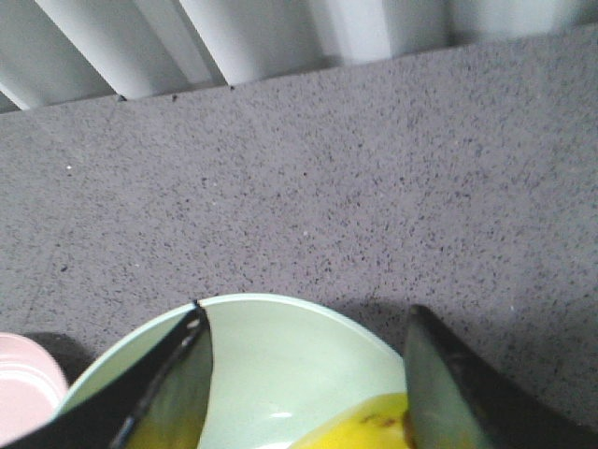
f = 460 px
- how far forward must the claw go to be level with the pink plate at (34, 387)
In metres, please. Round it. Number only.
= 0.16
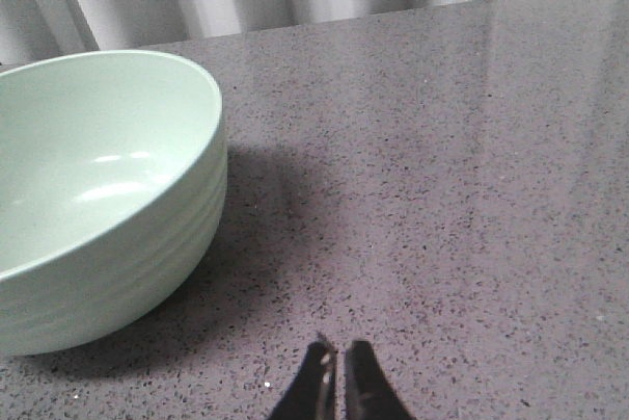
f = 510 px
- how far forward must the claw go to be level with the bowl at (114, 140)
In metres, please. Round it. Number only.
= 0.24
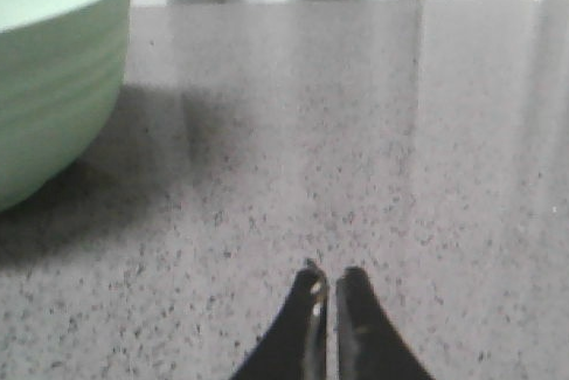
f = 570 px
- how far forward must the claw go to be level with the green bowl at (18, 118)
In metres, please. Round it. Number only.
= 0.11
